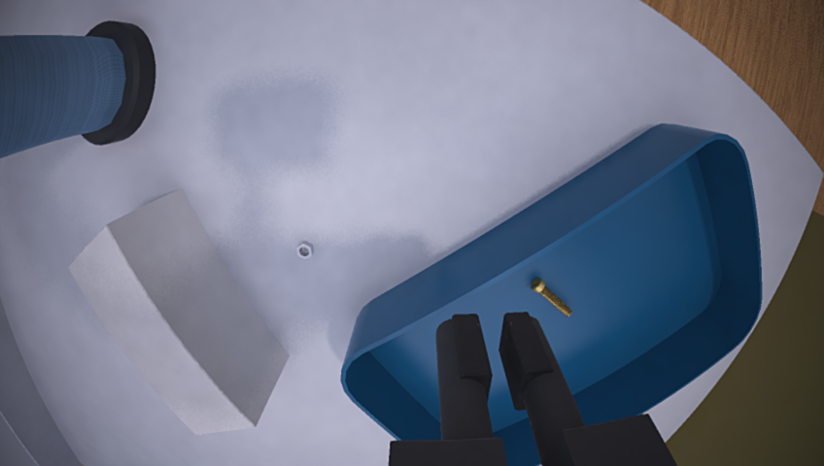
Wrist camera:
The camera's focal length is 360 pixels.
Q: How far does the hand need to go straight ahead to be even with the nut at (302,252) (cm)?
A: 10.4cm
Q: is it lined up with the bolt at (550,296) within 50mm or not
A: no
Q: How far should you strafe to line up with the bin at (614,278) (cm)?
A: 11.2cm to the right
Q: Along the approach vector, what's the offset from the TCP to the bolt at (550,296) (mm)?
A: 92mm
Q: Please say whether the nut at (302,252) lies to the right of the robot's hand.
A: no
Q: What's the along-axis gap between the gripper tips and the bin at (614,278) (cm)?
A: 9.8cm
